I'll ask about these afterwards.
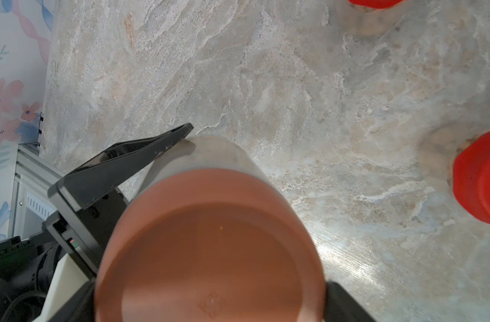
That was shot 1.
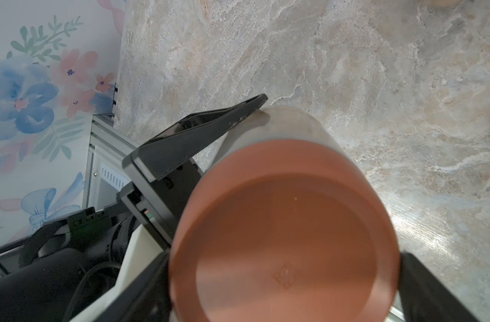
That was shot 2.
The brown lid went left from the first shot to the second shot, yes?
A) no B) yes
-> A
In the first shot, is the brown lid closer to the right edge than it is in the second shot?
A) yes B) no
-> B
